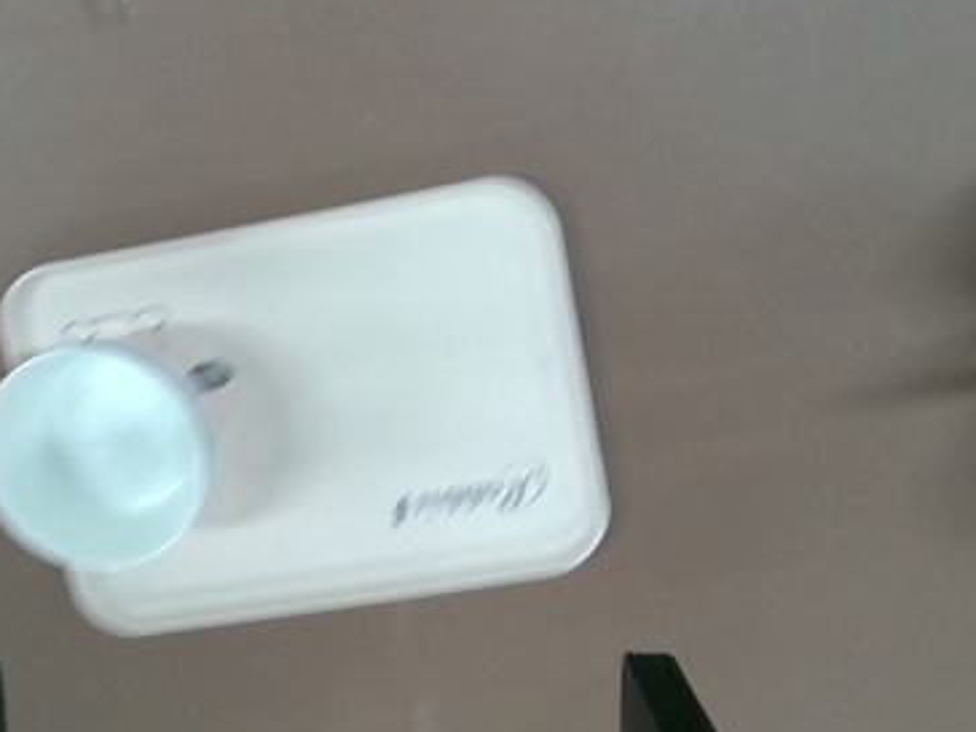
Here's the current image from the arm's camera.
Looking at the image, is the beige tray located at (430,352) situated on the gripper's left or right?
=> Right!
